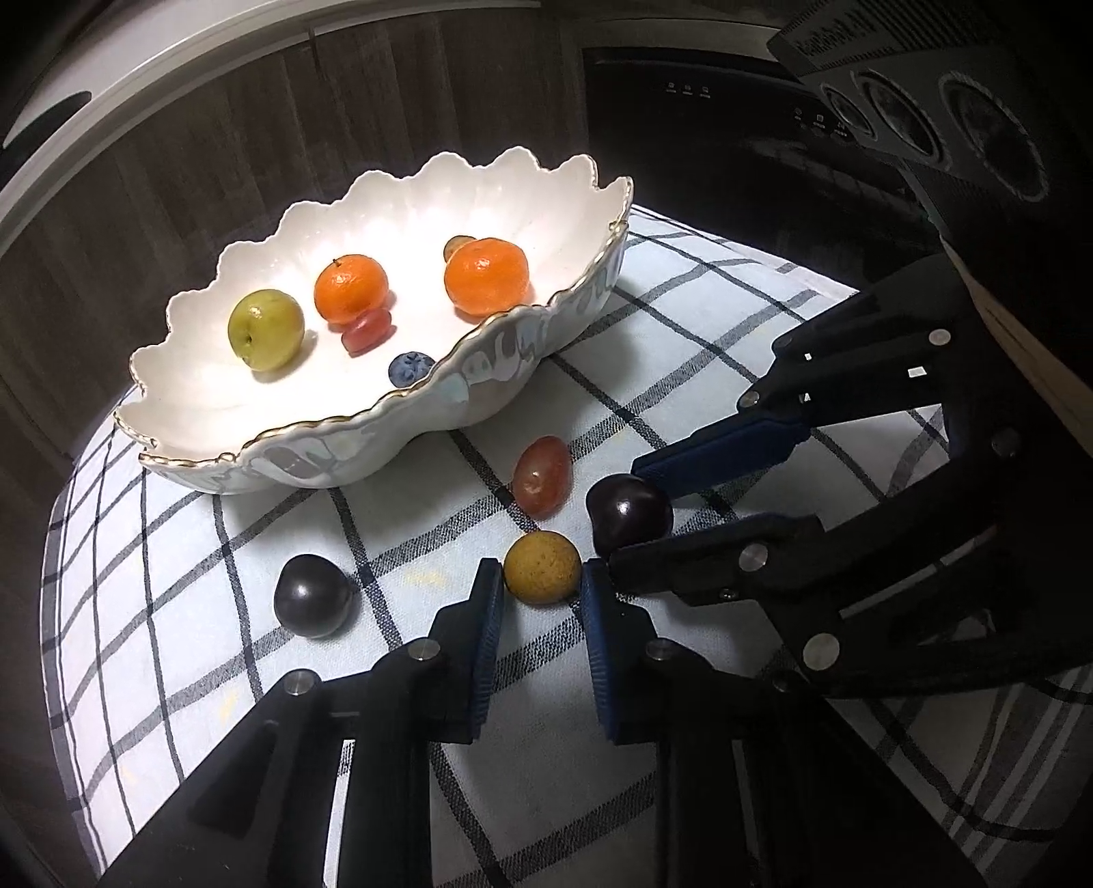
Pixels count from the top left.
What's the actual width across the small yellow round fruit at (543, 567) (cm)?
2.3 cm or so.
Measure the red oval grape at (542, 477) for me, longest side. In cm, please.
Looks like 3.0 cm.
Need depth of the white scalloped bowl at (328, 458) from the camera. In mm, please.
107 mm or so.
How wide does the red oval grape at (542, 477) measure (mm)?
21 mm, roughly.
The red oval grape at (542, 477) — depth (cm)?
Estimated at 14.1 cm.
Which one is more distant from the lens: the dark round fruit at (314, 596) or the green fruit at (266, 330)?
Probably the green fruit.
